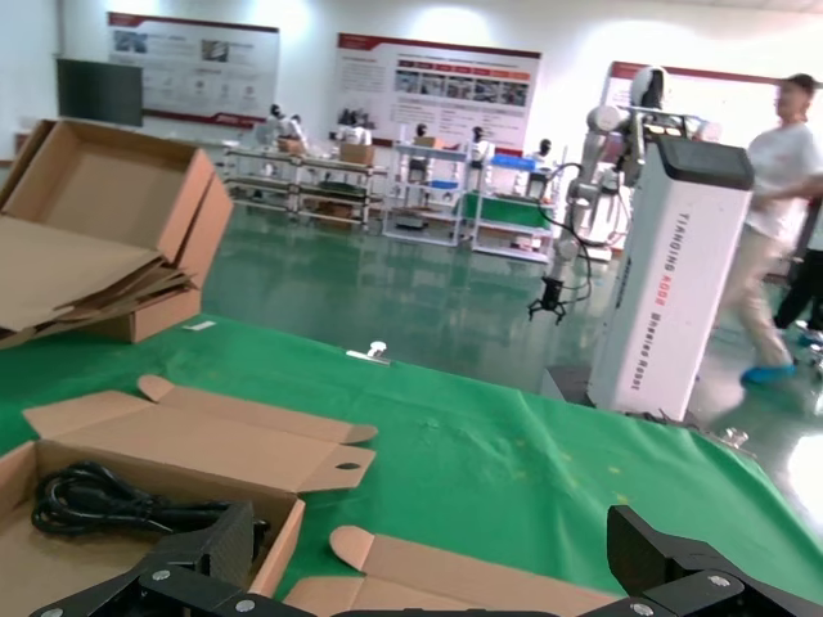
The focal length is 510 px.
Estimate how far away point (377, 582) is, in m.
0.403
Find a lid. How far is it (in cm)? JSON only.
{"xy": [266, 446], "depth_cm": 53.4}
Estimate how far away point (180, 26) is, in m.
6.066
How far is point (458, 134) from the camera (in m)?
5.851
